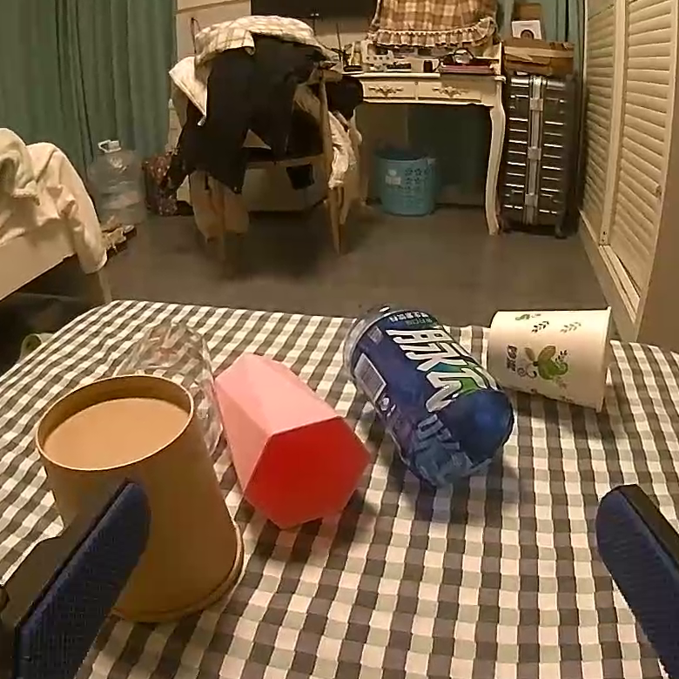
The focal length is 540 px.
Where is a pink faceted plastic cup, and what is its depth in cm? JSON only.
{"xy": [300, 460], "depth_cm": 25.1}
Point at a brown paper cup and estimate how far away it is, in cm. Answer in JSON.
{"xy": [190, 563], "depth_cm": 20.6}
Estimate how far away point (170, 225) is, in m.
2.567
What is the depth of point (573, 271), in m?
1.959
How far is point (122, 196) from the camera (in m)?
2.505
